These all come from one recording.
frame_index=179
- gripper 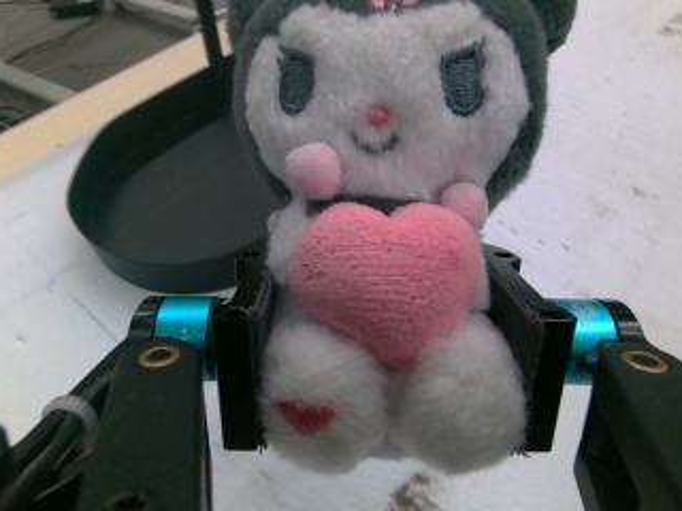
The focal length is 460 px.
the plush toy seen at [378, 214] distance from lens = 7.6 centimeters
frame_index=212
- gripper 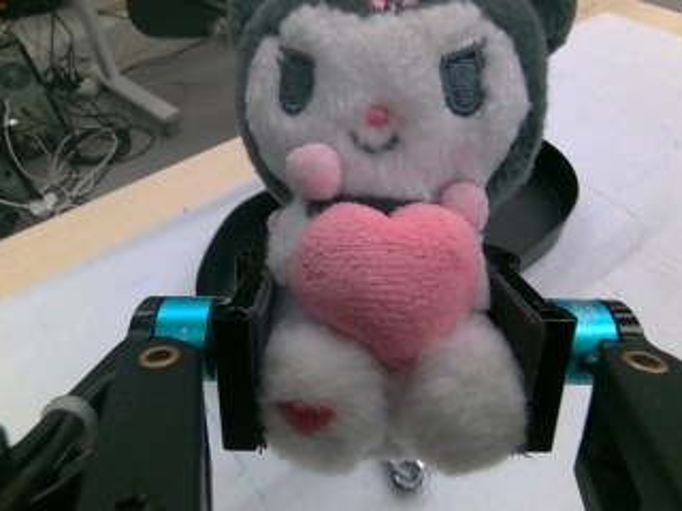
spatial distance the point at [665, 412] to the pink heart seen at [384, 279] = 4.0 centimeters
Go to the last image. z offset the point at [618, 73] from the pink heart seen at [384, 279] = 43.0 centimeters
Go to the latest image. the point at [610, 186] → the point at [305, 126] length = 37.8 centimeters
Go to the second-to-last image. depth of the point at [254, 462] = 20.2 centimeters
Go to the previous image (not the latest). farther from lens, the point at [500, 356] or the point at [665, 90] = the point at [665, 90]
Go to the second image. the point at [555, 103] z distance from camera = 46.3 centimeters
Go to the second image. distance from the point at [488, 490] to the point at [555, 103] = 38.0 centimeters
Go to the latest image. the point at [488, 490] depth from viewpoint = 23.4 centimeters
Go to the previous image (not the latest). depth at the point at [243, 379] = 7.6 centimeters
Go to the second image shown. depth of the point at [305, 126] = 8.4 centimeters
